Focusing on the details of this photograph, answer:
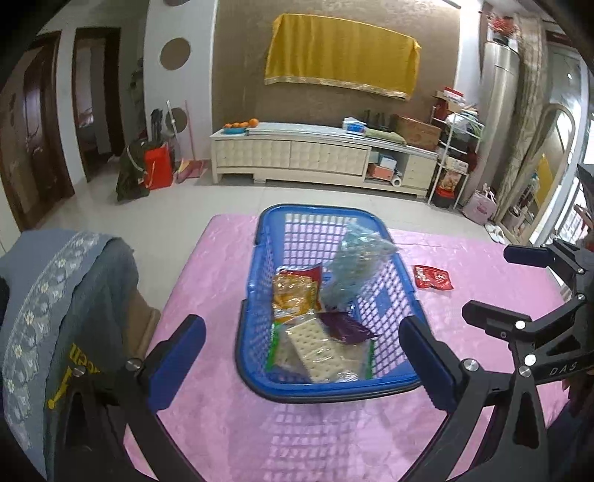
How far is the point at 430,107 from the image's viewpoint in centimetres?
142.5

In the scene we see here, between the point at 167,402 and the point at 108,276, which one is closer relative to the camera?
the point at 167,402

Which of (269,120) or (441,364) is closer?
(441,364)

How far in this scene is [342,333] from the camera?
0.880 feet

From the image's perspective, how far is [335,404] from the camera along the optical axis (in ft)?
0.753

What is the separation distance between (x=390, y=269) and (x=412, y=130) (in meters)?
1.574

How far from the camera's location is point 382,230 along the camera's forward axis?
308mm

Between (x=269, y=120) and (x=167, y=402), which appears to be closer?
(x=167, y=402)

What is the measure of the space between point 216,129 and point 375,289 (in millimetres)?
1881

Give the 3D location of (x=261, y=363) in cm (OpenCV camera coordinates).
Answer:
(-4.0, 11.8, 21.1)

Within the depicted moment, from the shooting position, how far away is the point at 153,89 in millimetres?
1240

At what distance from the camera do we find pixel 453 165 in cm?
136.6

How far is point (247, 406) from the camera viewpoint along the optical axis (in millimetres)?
220

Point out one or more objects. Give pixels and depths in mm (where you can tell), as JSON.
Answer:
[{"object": "orange bag", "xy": [295, 292], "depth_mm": 342}, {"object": "clear bluish bag", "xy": [353, 267]}]

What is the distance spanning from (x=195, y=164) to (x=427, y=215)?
1922 millimetres

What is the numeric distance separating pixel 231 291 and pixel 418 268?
364 mm

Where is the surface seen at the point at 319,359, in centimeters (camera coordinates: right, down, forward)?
(2.1, 12.4, 23.3)

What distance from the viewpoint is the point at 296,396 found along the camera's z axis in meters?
0.138
